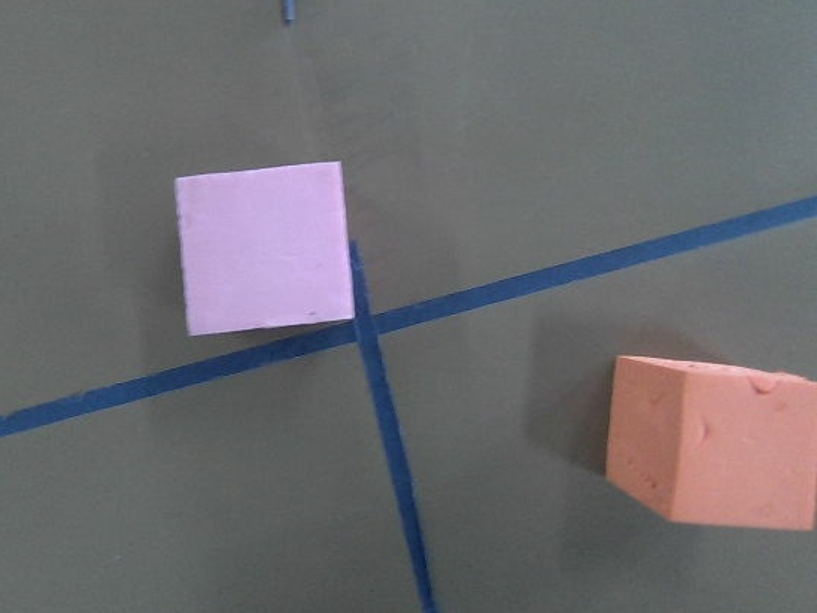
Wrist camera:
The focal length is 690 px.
how wide the pale pink block located at (266,251) is?
0.062 m
How far is the pale pink block located at (266,251) from where the picture was taken?
0.262 m
